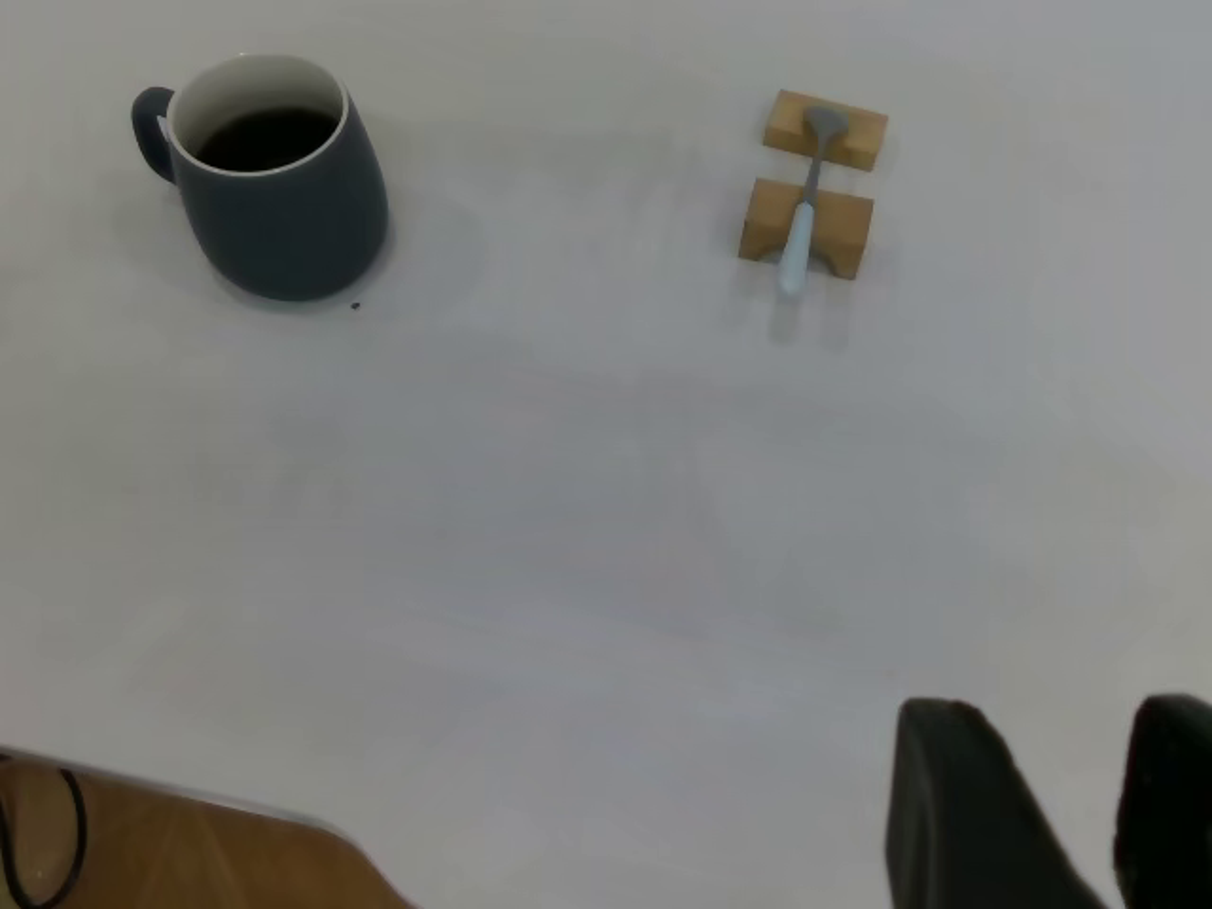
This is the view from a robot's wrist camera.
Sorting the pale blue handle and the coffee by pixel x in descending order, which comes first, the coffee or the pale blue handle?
the pale blue handle

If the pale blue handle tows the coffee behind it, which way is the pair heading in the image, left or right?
right

